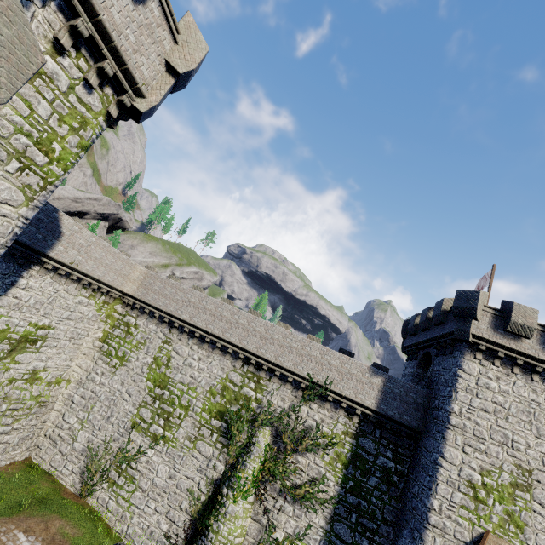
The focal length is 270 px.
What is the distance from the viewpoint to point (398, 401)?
18281mm

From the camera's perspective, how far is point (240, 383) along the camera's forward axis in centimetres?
2020

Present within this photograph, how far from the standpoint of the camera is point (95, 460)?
19156 millimetres

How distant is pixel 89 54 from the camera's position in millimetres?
7656

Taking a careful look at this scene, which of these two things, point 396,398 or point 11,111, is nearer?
point 11,111

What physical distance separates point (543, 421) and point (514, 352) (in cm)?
367

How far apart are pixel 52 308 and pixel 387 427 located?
77.6ft

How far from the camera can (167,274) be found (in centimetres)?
6106

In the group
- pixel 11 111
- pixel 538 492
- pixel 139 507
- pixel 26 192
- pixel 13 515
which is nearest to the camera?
pixel 11 111

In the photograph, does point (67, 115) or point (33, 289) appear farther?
point (33, 289)

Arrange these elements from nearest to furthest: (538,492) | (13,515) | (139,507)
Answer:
1. (538,492)
2. (13,515)
3. (139,507)

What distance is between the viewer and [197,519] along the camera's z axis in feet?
57.3

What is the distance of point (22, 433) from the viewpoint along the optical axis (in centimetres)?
1870

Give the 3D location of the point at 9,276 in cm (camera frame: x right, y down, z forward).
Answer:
(-1469, 21, 1524)

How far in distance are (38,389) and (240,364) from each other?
14164mm

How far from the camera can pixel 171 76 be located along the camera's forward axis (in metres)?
9.78

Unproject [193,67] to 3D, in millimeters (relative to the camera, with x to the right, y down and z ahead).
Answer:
(-2888, -7510, 9992)

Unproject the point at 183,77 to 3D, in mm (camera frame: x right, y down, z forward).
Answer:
(-3317, -7252, 10156)

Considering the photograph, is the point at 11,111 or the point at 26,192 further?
the point at 26,192

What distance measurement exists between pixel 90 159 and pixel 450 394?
9102cm

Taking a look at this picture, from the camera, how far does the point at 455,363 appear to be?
16828 millimetres

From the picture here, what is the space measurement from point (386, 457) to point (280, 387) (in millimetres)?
7989

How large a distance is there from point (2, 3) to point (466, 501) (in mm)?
23795
